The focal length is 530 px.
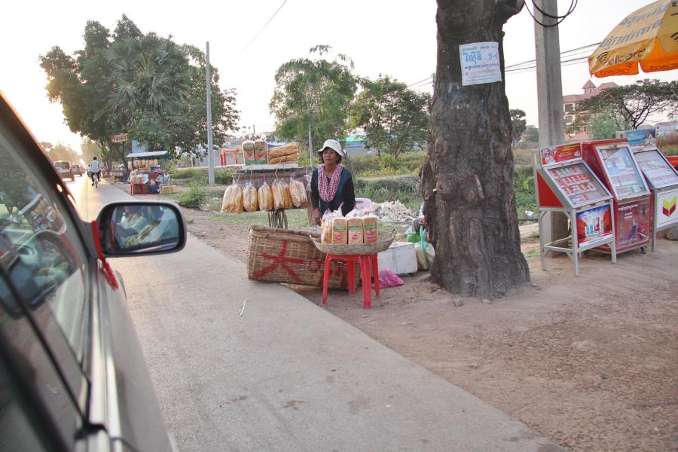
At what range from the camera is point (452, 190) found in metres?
5.34

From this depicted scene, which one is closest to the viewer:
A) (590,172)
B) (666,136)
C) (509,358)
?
(509,358)

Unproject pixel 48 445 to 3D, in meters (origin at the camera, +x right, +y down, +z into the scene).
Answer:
(-0.38, 0.29, 0.69)

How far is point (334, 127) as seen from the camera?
77.2ft

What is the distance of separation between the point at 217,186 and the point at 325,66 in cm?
916

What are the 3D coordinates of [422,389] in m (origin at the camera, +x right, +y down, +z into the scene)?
(0.53, 1.04, 3.34)

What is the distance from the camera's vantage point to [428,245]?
6688mm

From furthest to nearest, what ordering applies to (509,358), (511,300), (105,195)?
(105,195) → (511,300) → (509,358)

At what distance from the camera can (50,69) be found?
36062 mm

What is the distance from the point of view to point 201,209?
59.3ft

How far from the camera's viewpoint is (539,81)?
662cm

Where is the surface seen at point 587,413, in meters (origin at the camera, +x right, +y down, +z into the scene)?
(1.45, 1.09, 3.06)

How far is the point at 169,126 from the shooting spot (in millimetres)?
30406

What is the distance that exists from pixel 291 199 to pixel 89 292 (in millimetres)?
5206

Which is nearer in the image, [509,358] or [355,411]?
[355,411]

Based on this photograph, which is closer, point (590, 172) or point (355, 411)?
point (355, 411)

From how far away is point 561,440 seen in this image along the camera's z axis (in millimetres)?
2793

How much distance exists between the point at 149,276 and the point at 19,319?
21.1 feet

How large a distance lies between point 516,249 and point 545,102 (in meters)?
2.26

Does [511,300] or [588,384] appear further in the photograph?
[511,300]

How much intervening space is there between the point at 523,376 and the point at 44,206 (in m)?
3.19

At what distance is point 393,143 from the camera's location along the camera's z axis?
3550 cm

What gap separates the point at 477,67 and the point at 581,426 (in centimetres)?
355
